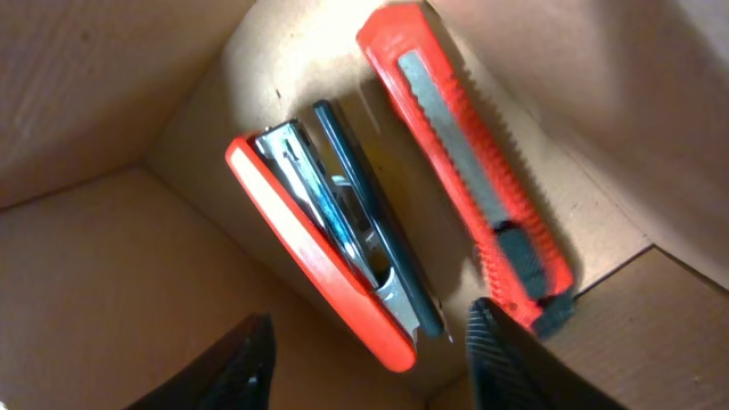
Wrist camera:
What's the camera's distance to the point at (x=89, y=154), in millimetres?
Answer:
Around 120 millimetres.
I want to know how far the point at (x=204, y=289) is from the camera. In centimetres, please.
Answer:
Around 13.7 centimetres.
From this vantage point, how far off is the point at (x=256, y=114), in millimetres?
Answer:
Around 151 millimetres.
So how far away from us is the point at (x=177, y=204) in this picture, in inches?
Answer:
Around 6.2 inches.
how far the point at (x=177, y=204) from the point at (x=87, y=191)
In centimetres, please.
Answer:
Around 3.5 centimetres.
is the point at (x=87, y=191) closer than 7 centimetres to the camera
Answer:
No.
